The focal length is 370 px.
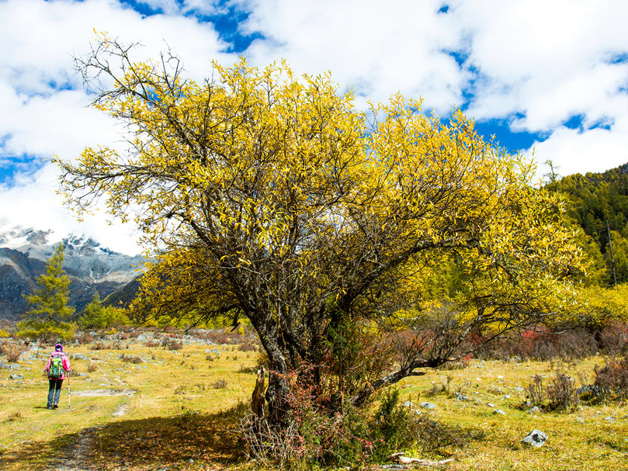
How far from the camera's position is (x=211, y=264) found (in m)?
7.47

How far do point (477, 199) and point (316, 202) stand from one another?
129 inches

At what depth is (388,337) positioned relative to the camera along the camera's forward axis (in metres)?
9.93

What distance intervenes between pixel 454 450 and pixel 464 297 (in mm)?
3678

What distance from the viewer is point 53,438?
8904 mm

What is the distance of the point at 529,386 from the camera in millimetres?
11397

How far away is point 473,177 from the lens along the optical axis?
734cm

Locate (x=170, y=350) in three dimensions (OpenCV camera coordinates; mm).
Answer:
(-13346, 10628, 33387)

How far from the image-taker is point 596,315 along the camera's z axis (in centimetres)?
1873

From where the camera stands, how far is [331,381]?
7.50 meters

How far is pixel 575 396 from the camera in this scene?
10.00m

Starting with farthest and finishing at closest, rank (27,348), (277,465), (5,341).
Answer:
(5,341) > (27,348) > (277,465)

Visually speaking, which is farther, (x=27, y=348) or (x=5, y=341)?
(x=5, y=341)

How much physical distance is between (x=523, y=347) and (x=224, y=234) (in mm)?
20103

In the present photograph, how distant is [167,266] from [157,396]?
958cm

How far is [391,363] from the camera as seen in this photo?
8.15m

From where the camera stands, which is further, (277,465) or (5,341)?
(5,341)

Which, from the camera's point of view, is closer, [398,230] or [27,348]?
[398,230]

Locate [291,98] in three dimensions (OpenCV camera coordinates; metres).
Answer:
(-0.45, -2.69, 7.17)

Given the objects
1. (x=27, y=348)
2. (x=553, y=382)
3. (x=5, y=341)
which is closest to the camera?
(x=553, y=382)

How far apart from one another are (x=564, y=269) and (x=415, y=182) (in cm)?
320

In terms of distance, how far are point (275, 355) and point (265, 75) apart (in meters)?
5.49

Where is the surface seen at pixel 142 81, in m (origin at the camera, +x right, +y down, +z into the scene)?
(-3.24, -2.90, 6.76)
